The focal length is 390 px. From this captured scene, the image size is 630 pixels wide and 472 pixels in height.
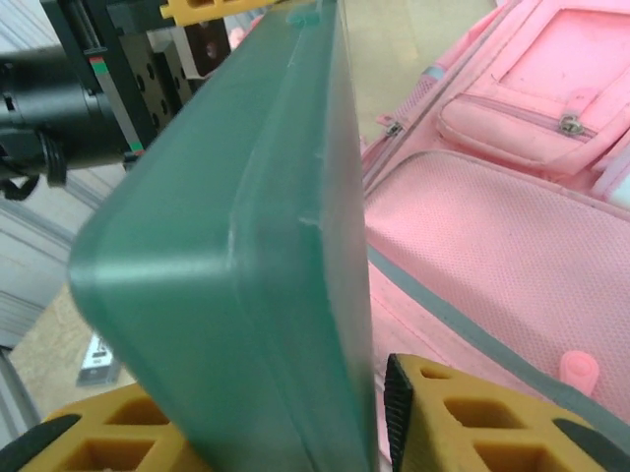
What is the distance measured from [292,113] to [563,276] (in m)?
0.177

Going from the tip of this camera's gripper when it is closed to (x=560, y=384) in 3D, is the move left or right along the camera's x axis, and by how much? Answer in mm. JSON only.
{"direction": "right", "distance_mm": 101}

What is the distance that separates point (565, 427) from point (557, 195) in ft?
0.580

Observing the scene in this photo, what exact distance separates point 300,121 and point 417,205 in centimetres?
19.3

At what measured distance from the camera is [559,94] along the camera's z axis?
24.7 centimetres

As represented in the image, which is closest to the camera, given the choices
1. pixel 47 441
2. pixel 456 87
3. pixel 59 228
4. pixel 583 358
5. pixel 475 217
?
pixel 47 441

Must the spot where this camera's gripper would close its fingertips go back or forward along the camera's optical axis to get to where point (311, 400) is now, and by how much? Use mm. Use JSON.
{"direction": "back", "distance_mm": 42}

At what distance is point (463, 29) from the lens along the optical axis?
437 millimetres

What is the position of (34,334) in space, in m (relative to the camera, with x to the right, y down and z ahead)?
(-0.381, 0.135, 0.514)

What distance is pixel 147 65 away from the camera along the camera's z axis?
14.4cm

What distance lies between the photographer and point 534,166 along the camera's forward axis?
0.742 ft

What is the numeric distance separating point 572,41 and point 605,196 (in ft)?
0.435

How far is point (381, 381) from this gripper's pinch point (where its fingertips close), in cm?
11.2

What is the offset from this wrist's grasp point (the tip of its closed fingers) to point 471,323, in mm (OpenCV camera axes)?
(75, 8, 96)

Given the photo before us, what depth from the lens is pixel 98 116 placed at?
14.2 centimetres

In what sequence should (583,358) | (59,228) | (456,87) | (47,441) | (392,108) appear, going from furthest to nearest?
(59,228), (392,108), (456,87), (583,358), (47,441)

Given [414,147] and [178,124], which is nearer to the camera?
[178,124]

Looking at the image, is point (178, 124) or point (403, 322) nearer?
point (178, 124)

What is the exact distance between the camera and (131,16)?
0.117m

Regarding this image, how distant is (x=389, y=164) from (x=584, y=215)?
0.124m

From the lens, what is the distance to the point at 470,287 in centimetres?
20.1

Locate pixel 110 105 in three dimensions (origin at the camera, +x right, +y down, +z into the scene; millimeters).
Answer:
(-73, -46, 135)

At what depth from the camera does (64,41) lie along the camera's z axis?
0.398 ft

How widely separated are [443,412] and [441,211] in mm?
179

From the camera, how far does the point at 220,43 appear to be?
0.211 metres

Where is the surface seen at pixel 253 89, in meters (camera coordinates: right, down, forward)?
(-0.011, -0.026, 0.069)

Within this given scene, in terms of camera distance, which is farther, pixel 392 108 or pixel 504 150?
pixel 392 108
